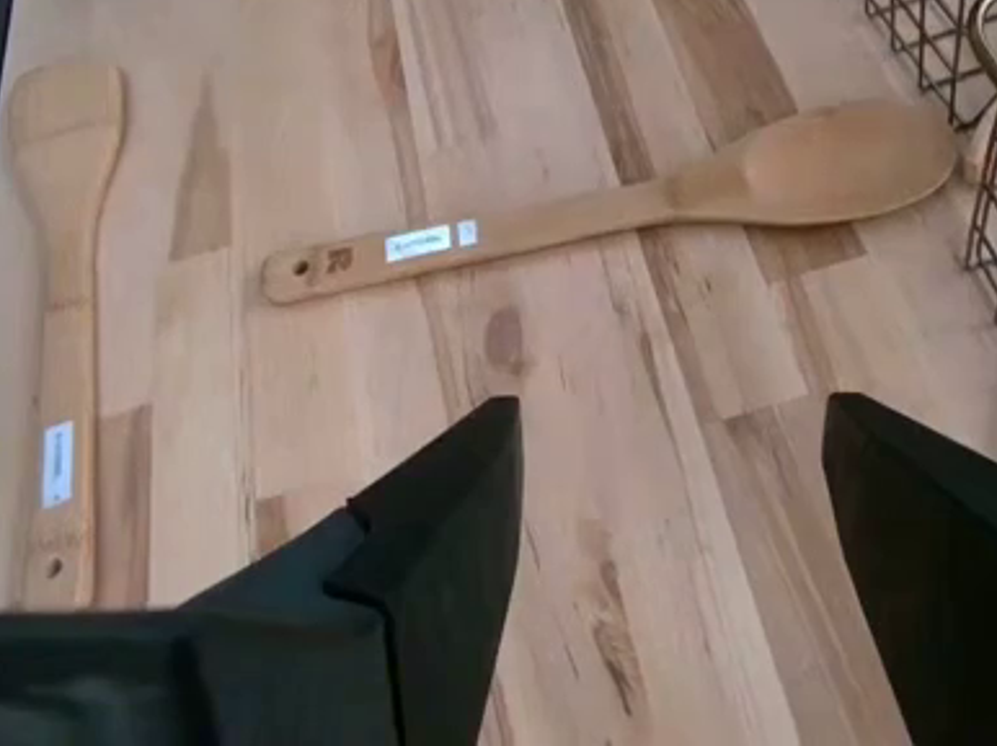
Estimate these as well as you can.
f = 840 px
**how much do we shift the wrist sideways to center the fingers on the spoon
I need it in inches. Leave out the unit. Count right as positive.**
-0.2

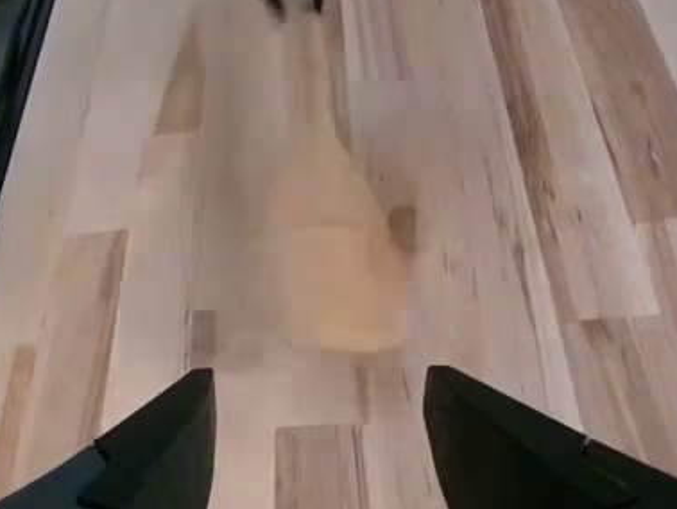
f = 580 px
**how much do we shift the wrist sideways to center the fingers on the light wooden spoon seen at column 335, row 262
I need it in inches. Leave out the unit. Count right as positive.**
+0.8

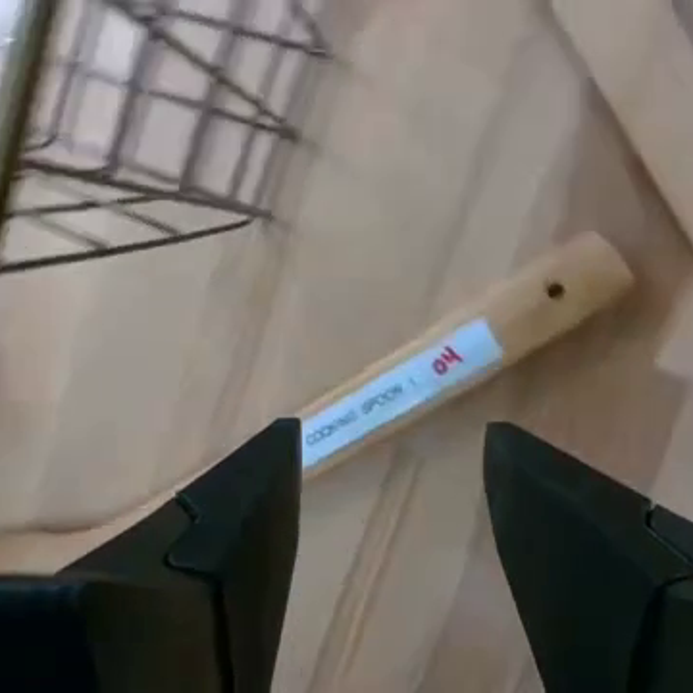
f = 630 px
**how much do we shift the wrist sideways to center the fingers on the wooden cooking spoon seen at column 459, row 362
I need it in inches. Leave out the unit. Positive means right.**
+1.0

